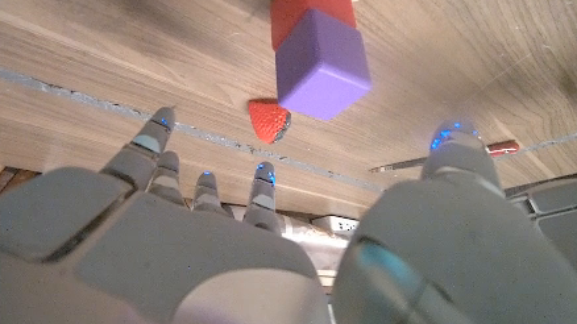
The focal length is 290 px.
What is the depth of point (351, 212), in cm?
76.8
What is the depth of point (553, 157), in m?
0.49
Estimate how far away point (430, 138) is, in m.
0.41
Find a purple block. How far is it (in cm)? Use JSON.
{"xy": [320, 57], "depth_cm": 15.4}
